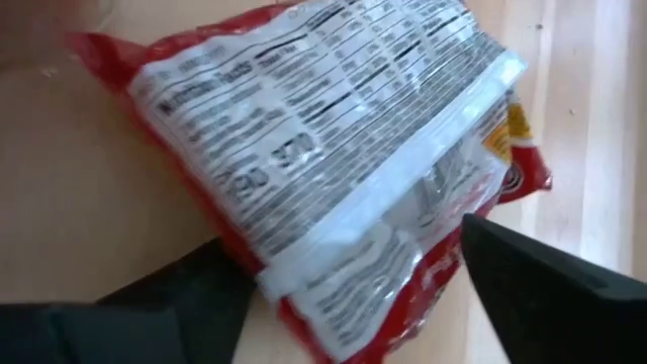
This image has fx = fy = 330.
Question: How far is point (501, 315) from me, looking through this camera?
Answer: About 80 mm from the camera.

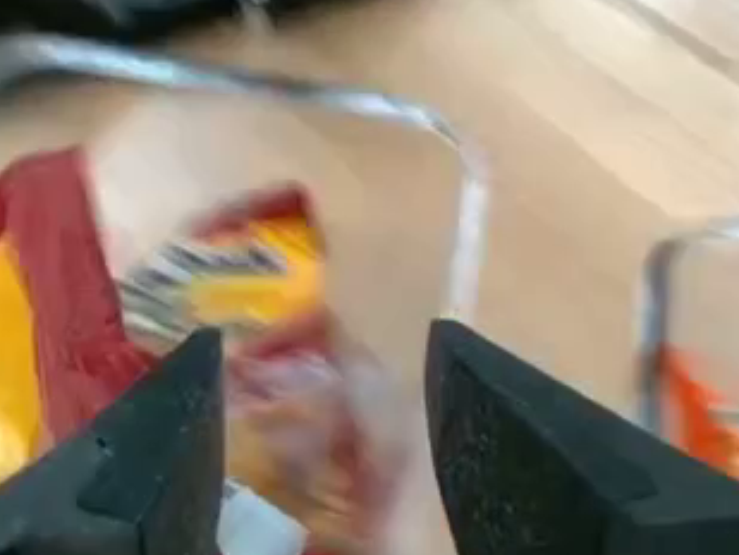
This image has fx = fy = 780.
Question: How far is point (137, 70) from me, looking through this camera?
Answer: About 379 mm from the camera.

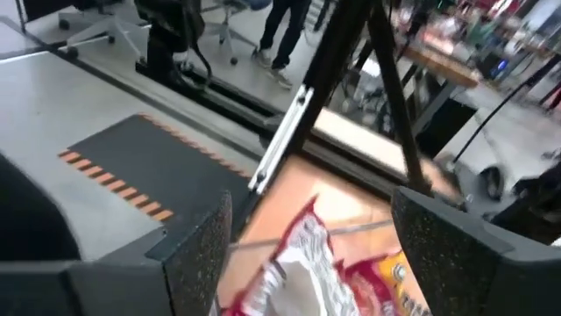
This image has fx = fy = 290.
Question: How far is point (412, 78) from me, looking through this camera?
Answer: About 2472 mm from the camera.

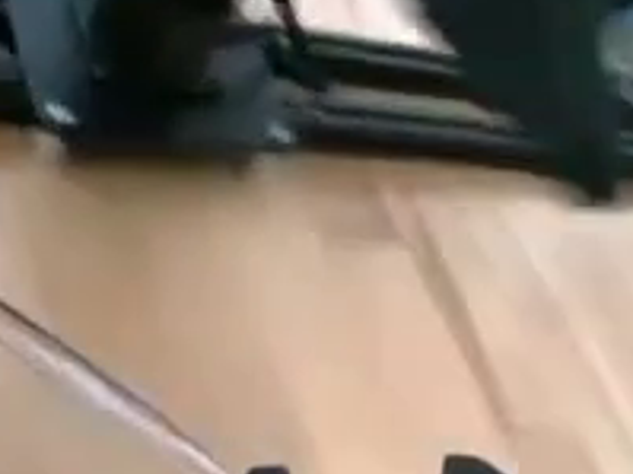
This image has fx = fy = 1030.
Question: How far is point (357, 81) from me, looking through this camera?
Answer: About 543 mm from the camera.

